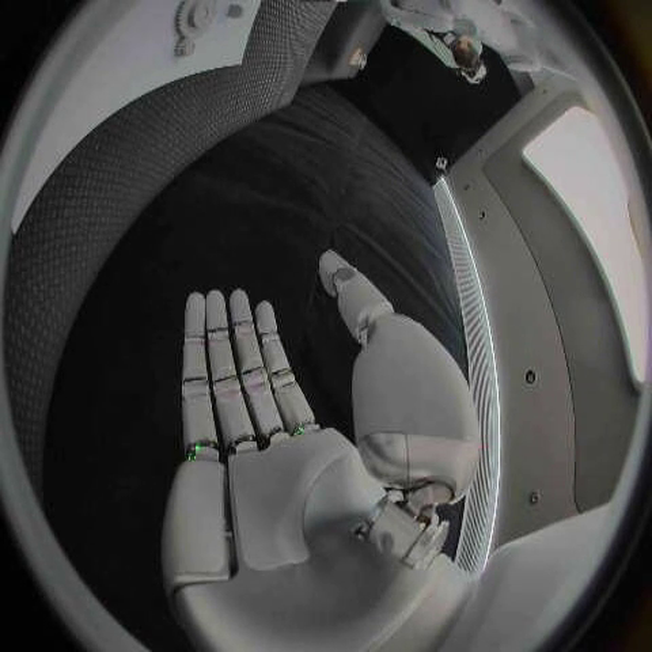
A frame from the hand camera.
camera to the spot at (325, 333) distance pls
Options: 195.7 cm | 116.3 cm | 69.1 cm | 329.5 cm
69.1 cm
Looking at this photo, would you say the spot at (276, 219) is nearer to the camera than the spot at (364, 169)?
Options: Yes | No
Yes
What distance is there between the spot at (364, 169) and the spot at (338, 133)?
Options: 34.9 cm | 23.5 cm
34.9 cm
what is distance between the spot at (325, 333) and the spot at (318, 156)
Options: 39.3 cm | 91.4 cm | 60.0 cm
91.4 cm
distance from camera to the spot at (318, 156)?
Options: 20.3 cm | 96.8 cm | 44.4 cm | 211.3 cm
96.8 cm
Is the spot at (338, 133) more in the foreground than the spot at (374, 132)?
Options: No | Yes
Yes
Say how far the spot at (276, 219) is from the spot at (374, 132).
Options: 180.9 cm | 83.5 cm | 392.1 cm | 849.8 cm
180.9 cm
